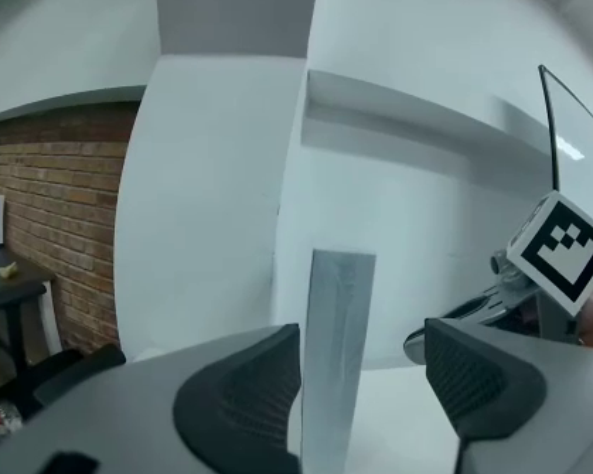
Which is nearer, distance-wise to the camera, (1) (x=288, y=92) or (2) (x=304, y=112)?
(1) (x=288, y=92)

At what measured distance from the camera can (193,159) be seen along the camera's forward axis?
1.506 feet

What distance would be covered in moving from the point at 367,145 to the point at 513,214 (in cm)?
69.9

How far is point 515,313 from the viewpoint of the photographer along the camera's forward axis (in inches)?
3.85

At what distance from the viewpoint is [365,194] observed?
615mm

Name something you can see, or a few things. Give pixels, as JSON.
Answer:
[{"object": "box", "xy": [334, 361]}]

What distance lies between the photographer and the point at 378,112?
567 millimetres

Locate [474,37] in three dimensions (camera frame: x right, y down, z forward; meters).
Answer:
(0.580, -0.731, 0.391)

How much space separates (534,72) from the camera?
0.370m

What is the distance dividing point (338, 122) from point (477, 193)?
1.893 feet

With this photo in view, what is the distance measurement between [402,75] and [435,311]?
77.8cm

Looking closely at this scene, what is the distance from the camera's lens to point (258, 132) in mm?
446

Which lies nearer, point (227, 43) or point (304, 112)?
point (227, 43)

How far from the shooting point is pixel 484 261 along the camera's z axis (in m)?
0.605

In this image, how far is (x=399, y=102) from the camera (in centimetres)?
48.5

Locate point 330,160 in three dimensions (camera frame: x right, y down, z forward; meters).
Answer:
(0.096, -0.231, 0.614)

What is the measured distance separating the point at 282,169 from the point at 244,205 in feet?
0.365
